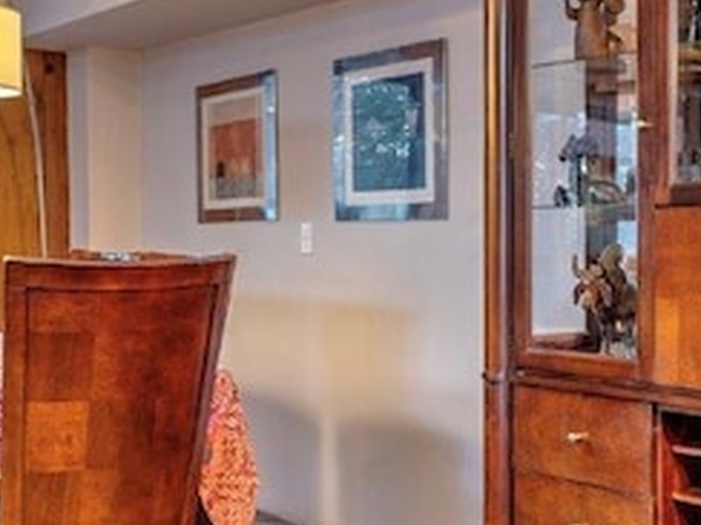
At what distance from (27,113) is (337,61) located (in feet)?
5.72

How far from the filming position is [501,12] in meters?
2.70

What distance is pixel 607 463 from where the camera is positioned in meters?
2.50

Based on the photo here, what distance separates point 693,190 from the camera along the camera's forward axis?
2.29 m

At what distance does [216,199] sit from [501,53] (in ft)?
7.33

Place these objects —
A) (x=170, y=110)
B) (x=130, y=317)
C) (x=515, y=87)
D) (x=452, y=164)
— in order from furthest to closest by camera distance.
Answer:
(x=170, y=110)
(x=452, y=164)
(x=515, y=87)
(x=130, y=317)

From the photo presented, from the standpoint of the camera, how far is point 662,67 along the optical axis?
235 centimetres

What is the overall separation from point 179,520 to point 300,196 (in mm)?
2009

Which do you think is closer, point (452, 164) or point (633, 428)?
point (633, 428)

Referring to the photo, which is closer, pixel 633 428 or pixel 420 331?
pixel 633 428

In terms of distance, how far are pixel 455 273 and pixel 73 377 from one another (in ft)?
5.41

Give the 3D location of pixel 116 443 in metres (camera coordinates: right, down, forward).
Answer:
(-0.47, 0.37, 2.29)

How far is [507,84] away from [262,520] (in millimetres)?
2359

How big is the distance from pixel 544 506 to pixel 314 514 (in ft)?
5.72

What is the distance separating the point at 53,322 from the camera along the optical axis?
2.16 m

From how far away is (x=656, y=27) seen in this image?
7.73 ft

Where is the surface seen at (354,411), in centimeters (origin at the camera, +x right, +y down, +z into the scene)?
(2, 54, 404)

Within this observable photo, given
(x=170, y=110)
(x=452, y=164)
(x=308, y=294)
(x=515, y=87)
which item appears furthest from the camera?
(x=170, y=110)

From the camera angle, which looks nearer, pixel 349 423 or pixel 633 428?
pixel 633 428

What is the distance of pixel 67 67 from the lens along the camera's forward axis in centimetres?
520

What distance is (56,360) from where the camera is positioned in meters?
2.18

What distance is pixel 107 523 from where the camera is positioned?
7.64ft

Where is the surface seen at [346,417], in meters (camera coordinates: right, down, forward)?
(-0.01, 0.56, 4.09)
